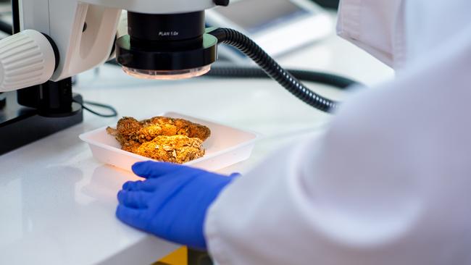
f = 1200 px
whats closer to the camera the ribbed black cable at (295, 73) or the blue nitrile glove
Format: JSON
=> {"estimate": "blue nitrile glove"}
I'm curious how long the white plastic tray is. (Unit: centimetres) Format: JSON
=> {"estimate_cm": 14.9}
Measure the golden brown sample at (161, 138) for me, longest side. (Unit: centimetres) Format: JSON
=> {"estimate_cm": 8.3}
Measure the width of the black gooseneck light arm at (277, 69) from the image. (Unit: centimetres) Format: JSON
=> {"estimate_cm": 1.3}
